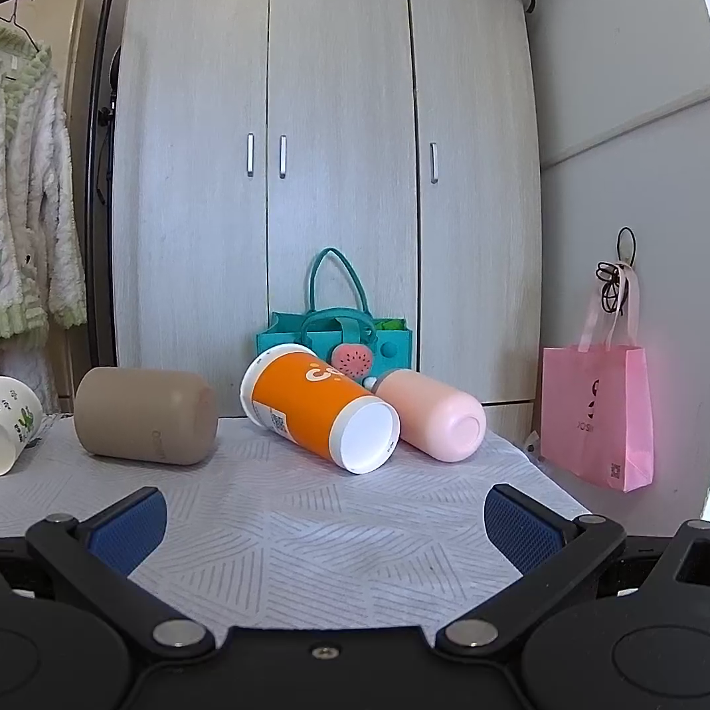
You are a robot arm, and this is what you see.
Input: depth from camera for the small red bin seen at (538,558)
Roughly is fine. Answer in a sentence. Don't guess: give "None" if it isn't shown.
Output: None
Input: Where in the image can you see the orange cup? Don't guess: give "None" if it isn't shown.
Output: (318,414)
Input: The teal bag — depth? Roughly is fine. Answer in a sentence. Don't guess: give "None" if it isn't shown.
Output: The camera sees the teal bag at a depth of 91 centimetres.
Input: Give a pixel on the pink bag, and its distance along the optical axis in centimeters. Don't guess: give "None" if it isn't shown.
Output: (600,414), 84 centimetres
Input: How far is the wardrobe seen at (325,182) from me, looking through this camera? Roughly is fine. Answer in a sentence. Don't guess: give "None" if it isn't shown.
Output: The z-distance from the camera to the wardrobe seen at (325,182) is 104 centimetres.
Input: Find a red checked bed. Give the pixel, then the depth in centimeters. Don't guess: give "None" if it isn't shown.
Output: None
